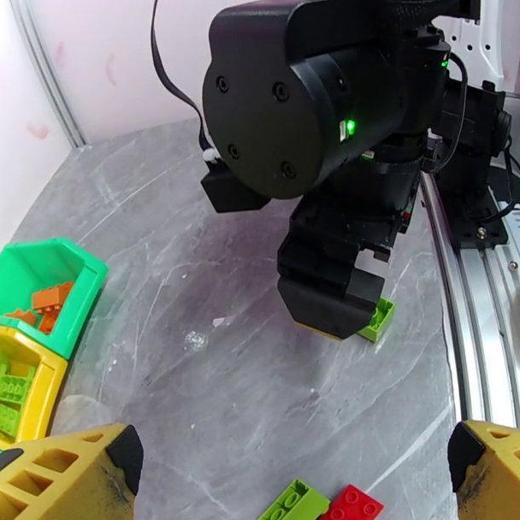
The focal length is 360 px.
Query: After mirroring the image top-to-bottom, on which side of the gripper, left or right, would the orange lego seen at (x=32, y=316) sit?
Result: left
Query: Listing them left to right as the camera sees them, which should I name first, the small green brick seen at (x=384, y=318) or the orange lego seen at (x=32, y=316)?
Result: the orange lego
